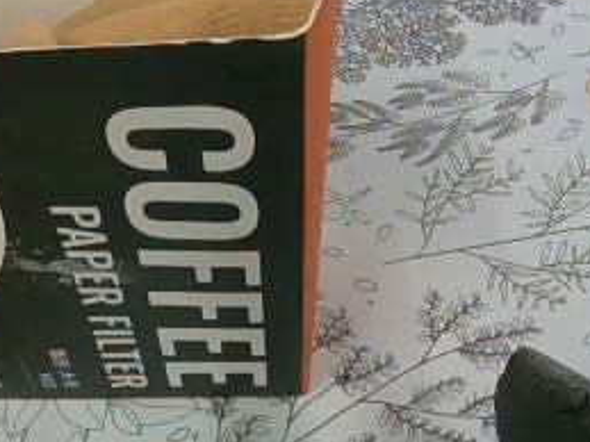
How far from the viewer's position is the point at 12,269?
0.196 m

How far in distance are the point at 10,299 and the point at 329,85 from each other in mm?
94

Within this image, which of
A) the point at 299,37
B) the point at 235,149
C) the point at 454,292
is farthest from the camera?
the point at 454,292

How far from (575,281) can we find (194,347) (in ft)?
0.393

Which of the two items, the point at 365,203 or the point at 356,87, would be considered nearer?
the point at 365,203

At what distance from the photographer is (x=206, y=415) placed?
244 millimetres

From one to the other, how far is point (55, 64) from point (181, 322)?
8.4 cm

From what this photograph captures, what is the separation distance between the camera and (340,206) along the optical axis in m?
0.287

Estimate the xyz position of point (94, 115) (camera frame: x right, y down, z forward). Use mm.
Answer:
(-36, -19, 158)

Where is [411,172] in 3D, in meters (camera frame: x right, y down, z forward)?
(0.038, -0.016, 0.296)

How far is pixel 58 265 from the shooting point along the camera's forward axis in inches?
7.70

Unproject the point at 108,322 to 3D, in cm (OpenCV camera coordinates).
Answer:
(-4.5, 2.5, 21.4)

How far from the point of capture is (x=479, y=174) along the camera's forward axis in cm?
29.5

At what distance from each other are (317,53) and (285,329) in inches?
3.32

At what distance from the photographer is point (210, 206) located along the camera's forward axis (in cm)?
17.8

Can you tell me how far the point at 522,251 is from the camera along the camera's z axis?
27.7 cm

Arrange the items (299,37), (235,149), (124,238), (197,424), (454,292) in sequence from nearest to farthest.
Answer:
1. (299,37)
2. (235,149)
3. (124,238)
4. (197,424)
5. (454,292)

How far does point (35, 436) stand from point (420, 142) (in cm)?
15.5

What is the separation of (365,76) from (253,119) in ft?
0.553

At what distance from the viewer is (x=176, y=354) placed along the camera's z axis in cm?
22.6

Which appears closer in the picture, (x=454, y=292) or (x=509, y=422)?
(x=509, y=422)

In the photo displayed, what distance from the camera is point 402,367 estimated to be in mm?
254

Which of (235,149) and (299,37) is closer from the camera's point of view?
(299,37)
